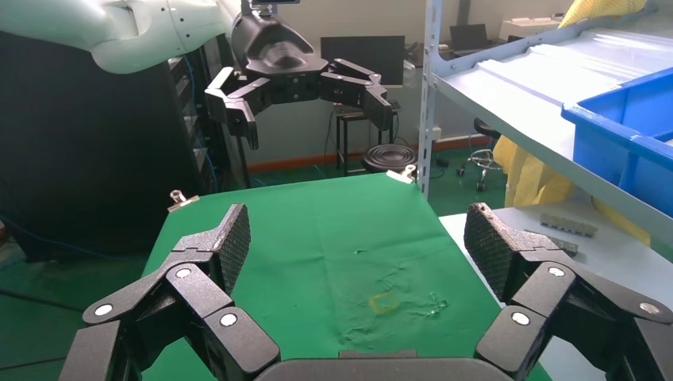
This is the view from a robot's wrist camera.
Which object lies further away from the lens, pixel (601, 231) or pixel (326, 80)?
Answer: pixel (601, 231)
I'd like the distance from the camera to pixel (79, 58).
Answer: 146.5 cm
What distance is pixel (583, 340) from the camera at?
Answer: 9.4 cm
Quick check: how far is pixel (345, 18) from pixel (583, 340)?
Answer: 263.2 cm
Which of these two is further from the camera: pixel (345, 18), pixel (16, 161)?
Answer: pixel (345, 18)
